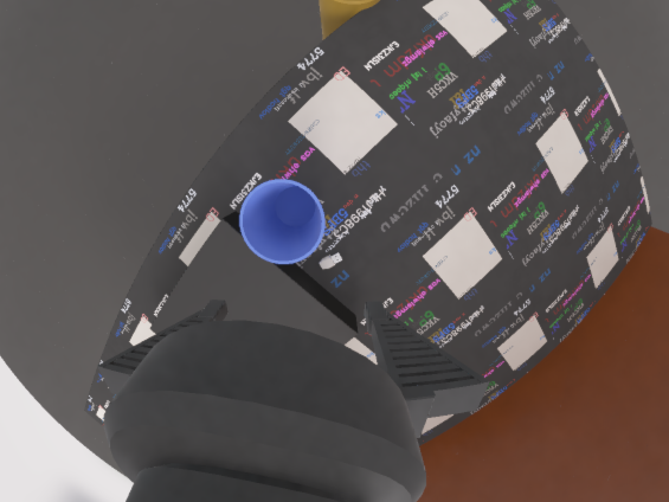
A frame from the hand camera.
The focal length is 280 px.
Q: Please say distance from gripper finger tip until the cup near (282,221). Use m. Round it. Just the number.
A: 0.23
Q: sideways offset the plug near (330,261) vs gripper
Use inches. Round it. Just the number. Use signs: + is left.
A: -1
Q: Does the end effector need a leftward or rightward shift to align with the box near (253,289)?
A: left
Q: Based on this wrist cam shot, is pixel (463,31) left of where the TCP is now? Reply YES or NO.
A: NO
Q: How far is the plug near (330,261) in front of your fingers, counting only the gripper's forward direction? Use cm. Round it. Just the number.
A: 22
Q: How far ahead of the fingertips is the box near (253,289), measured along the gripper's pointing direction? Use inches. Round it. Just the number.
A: 7
